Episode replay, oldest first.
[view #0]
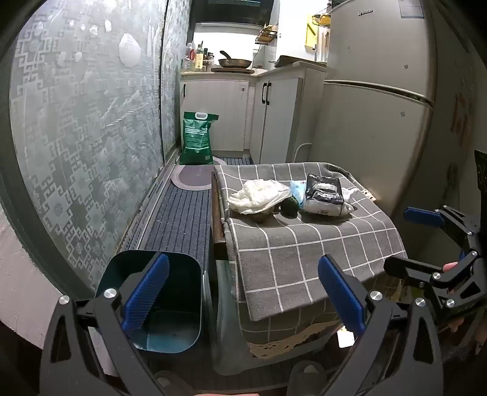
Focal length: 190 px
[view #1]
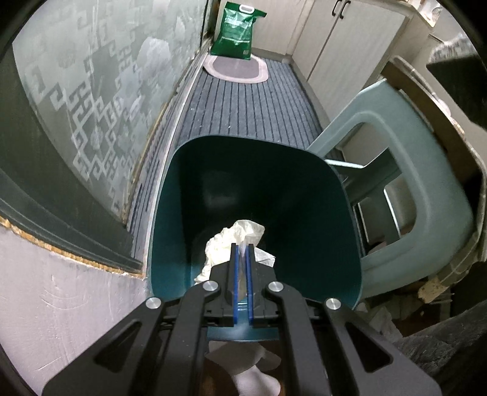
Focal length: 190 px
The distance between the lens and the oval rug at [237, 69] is 88.6 cm.
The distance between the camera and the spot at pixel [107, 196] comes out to 22.1 cm.
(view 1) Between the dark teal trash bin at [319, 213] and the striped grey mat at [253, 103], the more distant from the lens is the striped grey mat.
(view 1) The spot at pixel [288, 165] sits 26.7 cm from the camera.
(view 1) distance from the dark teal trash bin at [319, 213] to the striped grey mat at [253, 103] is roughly 64.8 cm
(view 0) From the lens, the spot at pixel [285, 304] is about 15.6 cm away.
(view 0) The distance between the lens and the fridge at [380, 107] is 27.0 cm.
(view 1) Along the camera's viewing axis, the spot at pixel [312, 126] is 75.8 cm out.
